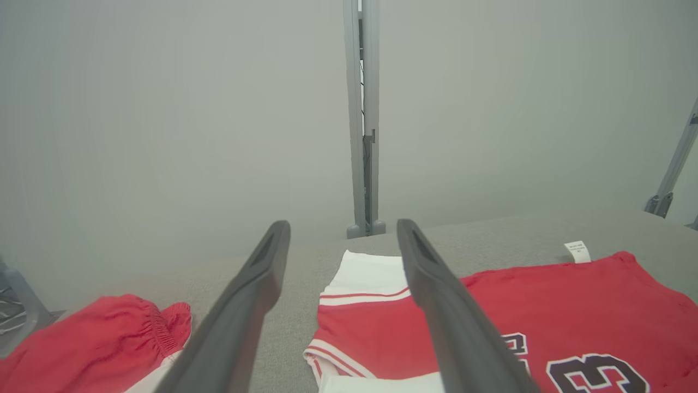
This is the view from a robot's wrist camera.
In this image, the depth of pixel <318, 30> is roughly 53 cm.
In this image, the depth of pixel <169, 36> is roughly 50 cm.
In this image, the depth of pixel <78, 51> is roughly 48 cm.
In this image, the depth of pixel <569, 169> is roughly 76 cm.
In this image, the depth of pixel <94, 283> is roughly 70 cm.
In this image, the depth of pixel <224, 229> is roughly 69 cm.
